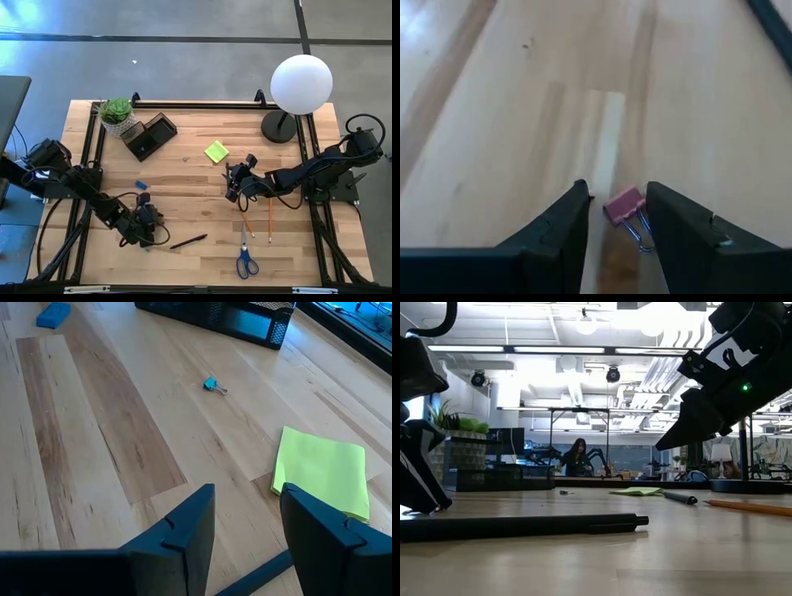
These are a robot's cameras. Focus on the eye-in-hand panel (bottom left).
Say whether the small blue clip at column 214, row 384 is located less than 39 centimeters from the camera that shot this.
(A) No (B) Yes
B
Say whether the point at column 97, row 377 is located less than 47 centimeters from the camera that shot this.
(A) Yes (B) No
A
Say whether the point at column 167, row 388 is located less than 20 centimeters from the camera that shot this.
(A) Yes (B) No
B
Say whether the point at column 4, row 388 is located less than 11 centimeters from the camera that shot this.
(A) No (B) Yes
A
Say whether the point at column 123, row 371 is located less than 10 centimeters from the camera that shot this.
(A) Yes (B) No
B
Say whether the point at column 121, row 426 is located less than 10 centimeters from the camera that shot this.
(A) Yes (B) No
B
